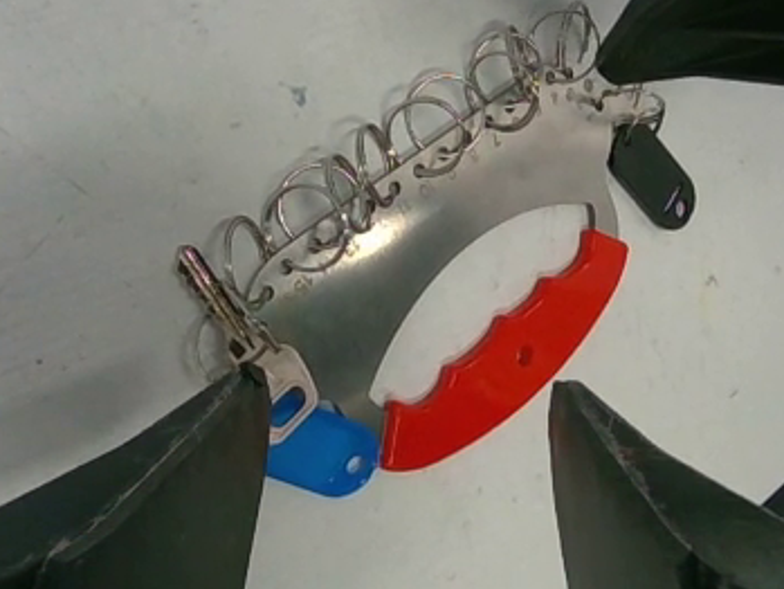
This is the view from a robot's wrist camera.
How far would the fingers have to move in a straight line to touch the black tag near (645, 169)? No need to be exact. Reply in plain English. Straight-line range from the fingertips to the black tag near (645, 169): 192 millimeters.
